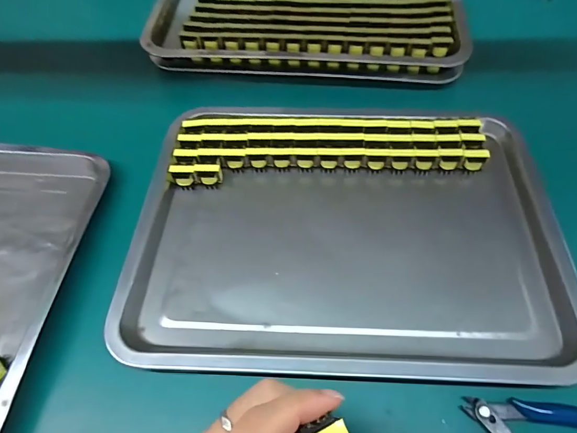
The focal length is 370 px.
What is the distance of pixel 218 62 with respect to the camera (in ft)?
1.581

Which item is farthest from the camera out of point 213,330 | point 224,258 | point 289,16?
point 289,16

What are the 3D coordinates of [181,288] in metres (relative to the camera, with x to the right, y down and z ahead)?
(-0.095, 0.064, 0.339)

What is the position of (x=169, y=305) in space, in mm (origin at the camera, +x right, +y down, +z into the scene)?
(-102, 77, 329)

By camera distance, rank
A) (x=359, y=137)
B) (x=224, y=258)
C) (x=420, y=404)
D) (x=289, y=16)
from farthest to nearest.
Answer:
(x=289, y=16) > (x=359, y=137) > (x=224, y=258) > (x=420, y=404)

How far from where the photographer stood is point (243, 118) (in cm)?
40.9

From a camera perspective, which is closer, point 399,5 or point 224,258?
point 224,258

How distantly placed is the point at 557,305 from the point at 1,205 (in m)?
0.526

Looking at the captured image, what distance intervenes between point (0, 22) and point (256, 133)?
71.3 centimetres

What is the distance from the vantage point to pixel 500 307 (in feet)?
0.979

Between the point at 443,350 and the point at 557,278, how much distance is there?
0.114m

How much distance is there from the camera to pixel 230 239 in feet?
1.196

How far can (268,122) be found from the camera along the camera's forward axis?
0.406 meters

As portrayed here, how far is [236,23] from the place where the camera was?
1.517 feet

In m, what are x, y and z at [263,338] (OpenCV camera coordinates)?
(-0.020, 0.100, 0.308)

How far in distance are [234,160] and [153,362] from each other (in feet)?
0.666

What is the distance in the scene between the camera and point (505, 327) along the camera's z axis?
0.955ft

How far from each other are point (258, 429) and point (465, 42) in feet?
1.490

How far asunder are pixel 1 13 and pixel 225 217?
2.451 ft

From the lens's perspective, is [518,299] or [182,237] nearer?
[518,299]

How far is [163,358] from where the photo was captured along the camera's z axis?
0.972 ft

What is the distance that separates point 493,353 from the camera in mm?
283
